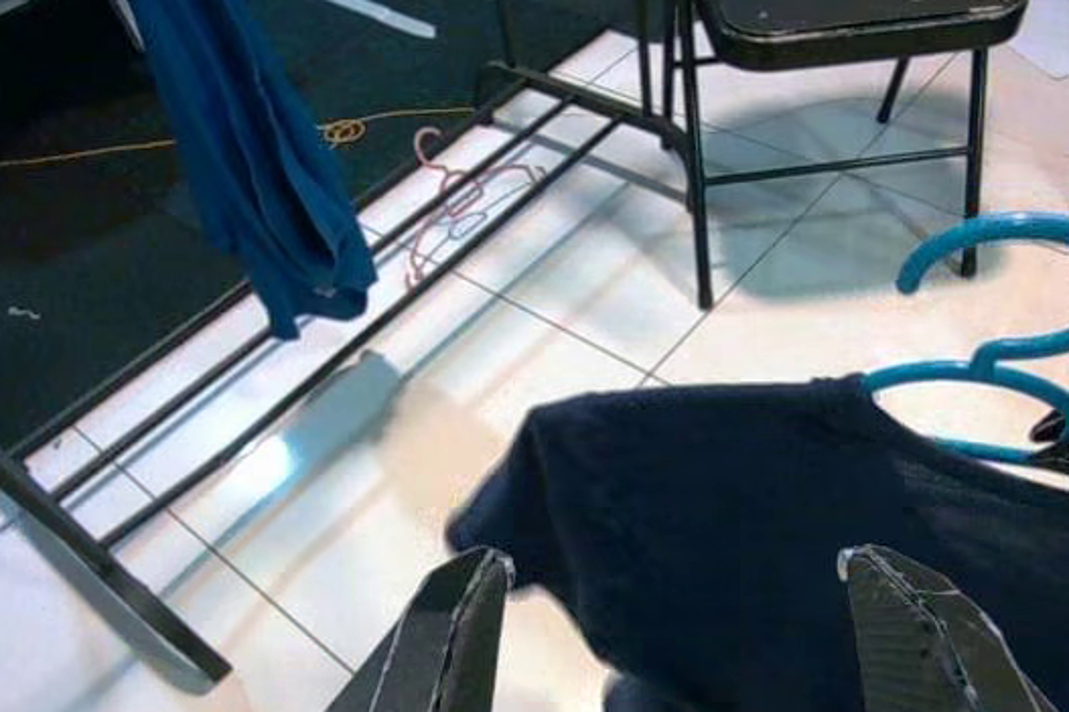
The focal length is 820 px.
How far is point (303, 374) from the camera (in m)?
1.14
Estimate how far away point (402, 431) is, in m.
1.06
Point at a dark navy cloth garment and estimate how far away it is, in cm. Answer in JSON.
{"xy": [270, 195], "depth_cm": 81.0}
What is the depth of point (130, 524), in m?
0.98
